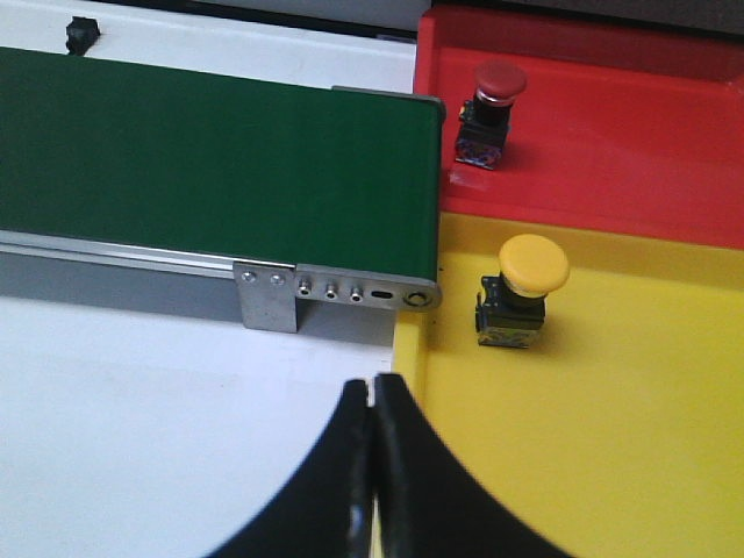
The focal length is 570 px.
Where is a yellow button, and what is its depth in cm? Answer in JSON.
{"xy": [533, 262], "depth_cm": 31.0}
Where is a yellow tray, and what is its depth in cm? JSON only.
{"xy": [602, 430], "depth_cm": 33.5}
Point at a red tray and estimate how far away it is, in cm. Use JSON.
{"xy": [626, 142], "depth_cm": 48.6}
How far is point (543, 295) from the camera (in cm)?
31.0
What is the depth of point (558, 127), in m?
0.49
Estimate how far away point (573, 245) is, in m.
0.39
